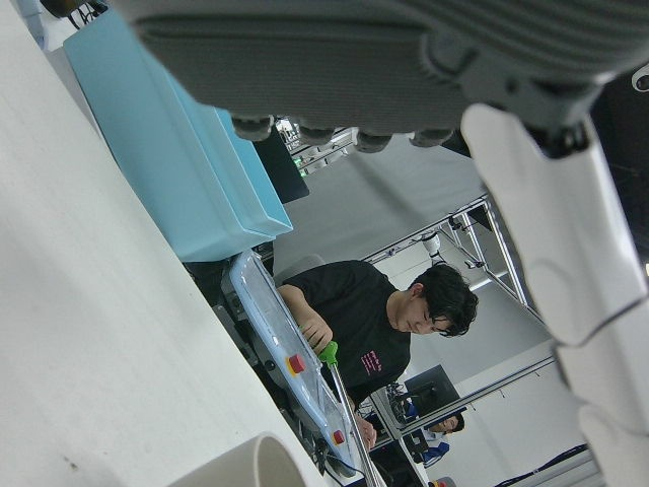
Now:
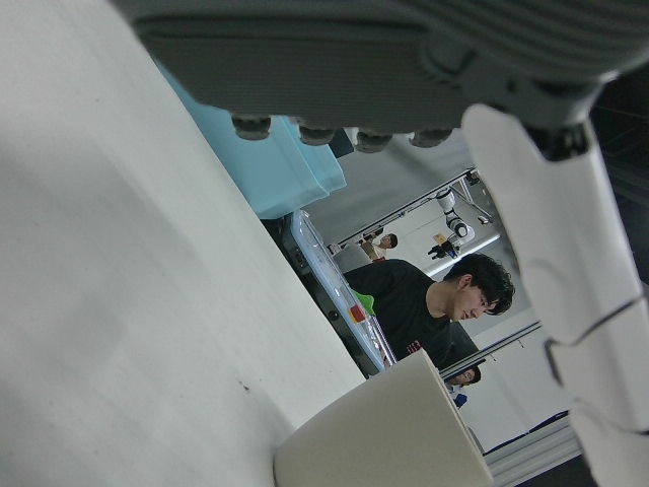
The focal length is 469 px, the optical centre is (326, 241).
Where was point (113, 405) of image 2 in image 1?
out of view
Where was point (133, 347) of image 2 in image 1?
out of view
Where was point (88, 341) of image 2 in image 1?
out of view
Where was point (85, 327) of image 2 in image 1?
out of view
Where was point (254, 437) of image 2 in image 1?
out of view
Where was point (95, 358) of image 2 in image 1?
out of view
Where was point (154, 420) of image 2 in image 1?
out of view
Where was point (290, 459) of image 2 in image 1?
out of view
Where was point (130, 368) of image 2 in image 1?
out of view
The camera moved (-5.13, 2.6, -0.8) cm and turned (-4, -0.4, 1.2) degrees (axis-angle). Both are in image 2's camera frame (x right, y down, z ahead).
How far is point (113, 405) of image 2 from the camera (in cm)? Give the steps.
Same point in image 1: out of view, so can't triangulate
Depth ≈ 17.3 cm
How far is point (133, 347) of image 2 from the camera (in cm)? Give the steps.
Same point in image 1: out of view, so can't triangulate
Depth ≈ 20.2 cm
